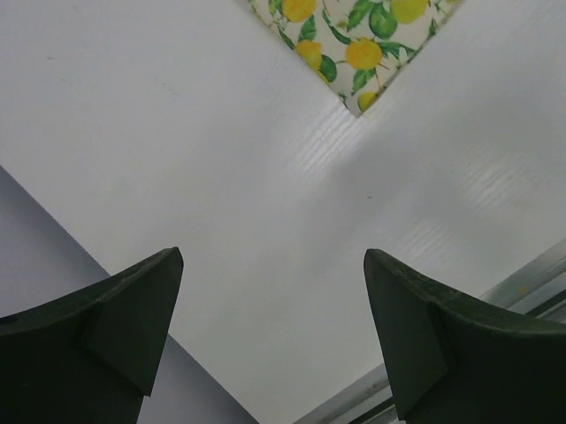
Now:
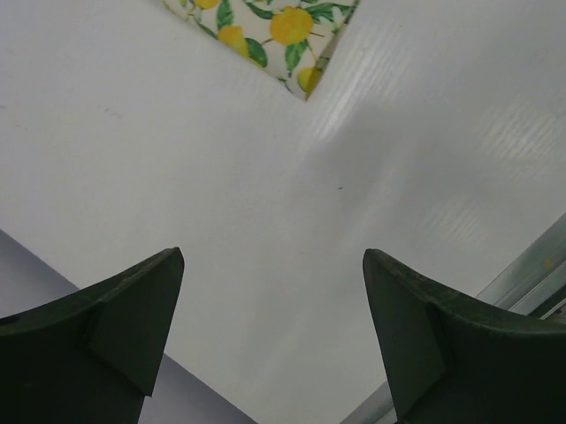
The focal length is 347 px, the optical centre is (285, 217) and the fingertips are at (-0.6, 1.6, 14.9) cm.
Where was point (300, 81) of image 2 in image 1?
[360, 101]
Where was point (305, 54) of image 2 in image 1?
[371, 80]
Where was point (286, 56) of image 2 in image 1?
[354, 77]
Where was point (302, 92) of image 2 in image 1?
[357, 110]
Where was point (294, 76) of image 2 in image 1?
[357, 96]
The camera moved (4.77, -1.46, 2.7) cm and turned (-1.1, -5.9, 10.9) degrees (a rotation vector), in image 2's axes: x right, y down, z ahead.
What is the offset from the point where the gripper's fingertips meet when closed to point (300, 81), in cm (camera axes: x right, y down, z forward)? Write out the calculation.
Match in image 1: (360, 101)
Lens distortion: small
Corrected for the turn = (360, 101) rotated by (1.1, 5.9, -10.9) degrees = (374, 75)
Parallax in x = 374 - 300 = 74 px
Pixels from centre = 374 - 285 = 89 px
Depth = (focal length · move right - pixels from centre · move ahead) / parallax = (347 · 4.77 - 89 · 2.7) / 74 = (1655.19 - 240.3) / 74 = 1414.89 / 74 = 19.1 cm
Right of the camera = (x - centre x) · depth / focal length = (300 - 285) · 19.1 / 347 = 0.8 cm
Down from the camera = (y - centre y) · depth / focal length = (81 - 217) · 19.1 / 347 = -7.5 cm
Offset = (right, down, depth) - fingertips = (0.8, -7.5, 19.1) - (-0.6, 1.6, 14.9) = (1.4, -9.1, 4.2) cm
Between the fingers? no
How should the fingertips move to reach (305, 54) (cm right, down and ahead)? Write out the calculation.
Match in image 1: (371, 80)
Lens distortion: small
Corrected for the turn = (371, 80) rotated by (1.1, 5.9, -10.9) degrees = (381, 51)
Parallax in x = 381 - 305 = 76 px
Pixels from centre = 381 - 285 = 96 px
Depth = (focal length · move right - pixels from centre · move ahead) / parallax = (347 · 4.77 - 96 · 2.7) / 76 = (1655.19 - 259.2) / 76 = 1395.99 / 76 = 18.4 cm
Right of the camera = (x - centre x) · depth / focal length = (305 - 285) · 18.4 / 347 = 1.1 cm
Down from the camera = (y - centre y) · depth / focal length = (54 - 217) · 18.4 / 347 = -8.6 cm
Offset = (right, down, depth) - fingertips = (1.1, -8.6, 18.4) - (-0.6, 1.6, 14.9) = (1.7, -10.2, 3.5) cm
Between the fingers? no
